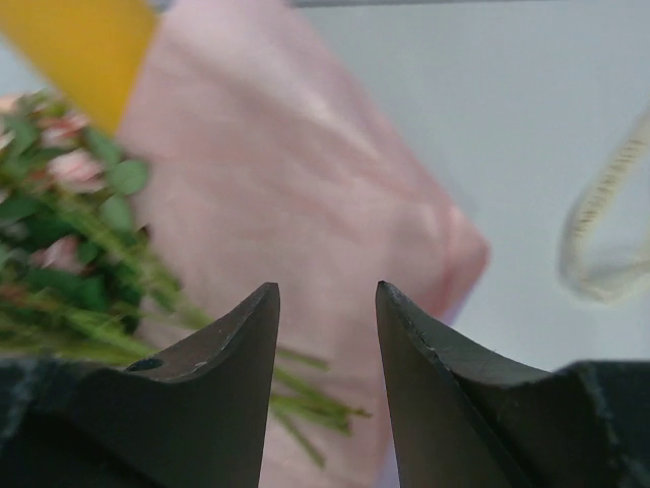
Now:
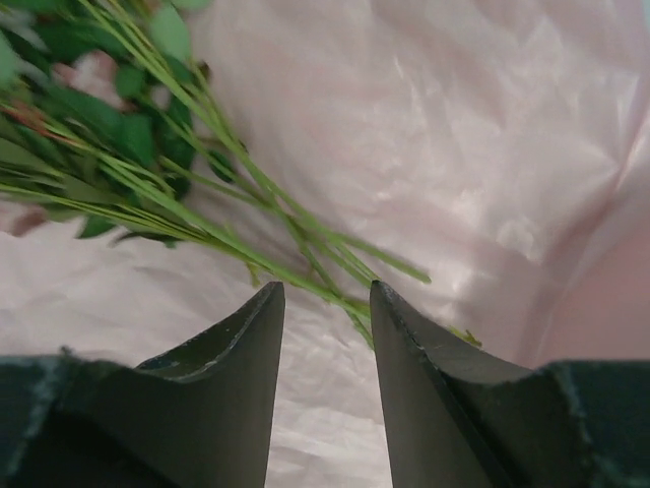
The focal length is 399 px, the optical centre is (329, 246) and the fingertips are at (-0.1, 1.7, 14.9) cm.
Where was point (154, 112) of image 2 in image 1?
[106, 270]
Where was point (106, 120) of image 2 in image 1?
[69, 284]
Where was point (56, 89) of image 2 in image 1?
[32, 271]
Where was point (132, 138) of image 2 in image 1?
[89, 294]
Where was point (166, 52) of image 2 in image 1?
[114, 226]
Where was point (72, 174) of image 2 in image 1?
[42, 331]
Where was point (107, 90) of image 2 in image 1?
[71, 261]
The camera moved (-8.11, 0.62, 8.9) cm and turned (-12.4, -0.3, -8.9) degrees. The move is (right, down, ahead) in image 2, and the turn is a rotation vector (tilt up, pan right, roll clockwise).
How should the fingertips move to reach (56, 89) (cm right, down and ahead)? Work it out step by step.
In image 1: (32, 271)
Lens distortion: small
Corrected for the turn = (32, 271) rotated by (12.4, 0.3, 8.9) degrees = (35, 137)
Disparity in y = 137 − 89 = 48 px
Pixels from centre = 137 − 246 = -109 px
Depth = (focal length × move down − pixels from centre × move ahead) ÷ disparity = (399 × 0.62 − (-109) × 8.9) ÷ 48 = (247.38 − (-970.1)) ÷ 48 = 1217.48 ÷ 48 = 25.4 cm
Right of the camera ≈ -17.7 cm
Down from the camera ≈ -10.1 cm
Offset = (right, down, depth) − fingertips = (-17.7, -10.1, 25.4) − (-0.1, 1.7, 14.9) = (-17.6, -11.8, 10.5) cm
Would closing now pinch that exact spot? no
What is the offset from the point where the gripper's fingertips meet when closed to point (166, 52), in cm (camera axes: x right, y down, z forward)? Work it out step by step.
In image 1: (114, 226)
Lens distortion: small
Corrected for the turn = (114, 226) rotated by (12.4, 0.3, 8.9) degrees = (120, 103)
Disparity in y = 103 − 52 = 51 px
Pixels from centre = 103 − 246 = -143 px
Depth = (focal length × move down − pixels from centre × move ahead) ÷ disparity = (399 × 0.62 − (-143) × 8.9) ÷ 51 = (247.38 − (-1272.7)) ÷ 51 = 1520.08 ÷ 51 = 29.8 cm
Right of the camera ≈ -12.4 cm
Down from the camera ≈ -14.7 cm
Offset = (right, down, depth) − fingertips = (-12.4, -14.7, 29.8) − (-0.1, 1.7, 14.9) = (-12.3, -16.4, 14.9) cm
Would closing now pinch that exact spot? no
